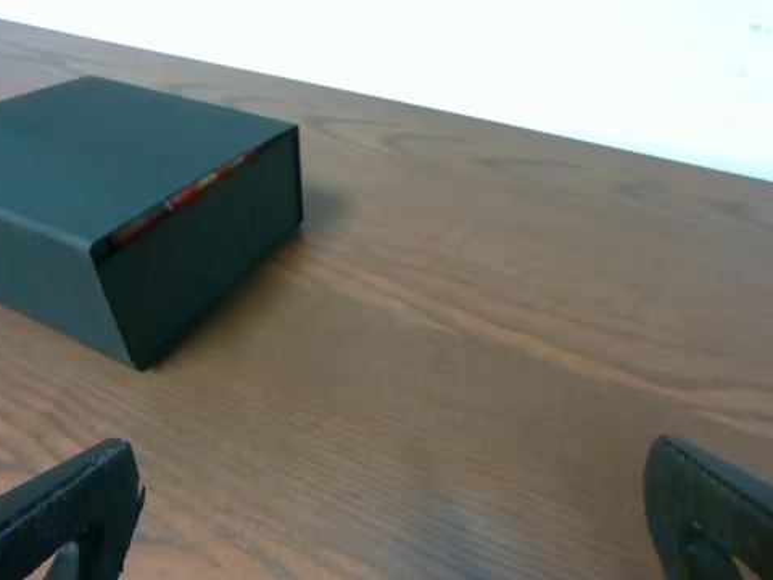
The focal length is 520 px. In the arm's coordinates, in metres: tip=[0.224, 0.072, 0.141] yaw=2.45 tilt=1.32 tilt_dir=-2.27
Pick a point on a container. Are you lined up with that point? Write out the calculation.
Container: at (50, 178)
Spot straight below the gripper: below the image
Offset right in the image ≈ -0.187 m
Offset up in the image ≈ 0.212 m
Image right, in the arm's axes = (cos(yaw), sin(yaw)) = (cos(2.45), sin(2.45)) = (-0.770, 0.638)
Image up, in the arm's axes = (-sin(yaw), cos(yaw)) = (-0.638, -0.770)
Move = offset right × image right + offset up × image up = -0.187 × (-0.770, 0.638) + 0.212 × (-0.638, -0.770) = (0.009, -0.283) m
Goal = tip + move = (0.224, 0.072) + (0.009, -0.283) = (0.233, -0.211) m
Distance to move = √(0.009² + (-0.283)²) = 0.283 m
Lined up (within 0.02 m)? 0.283 ≥ 0.02, so no
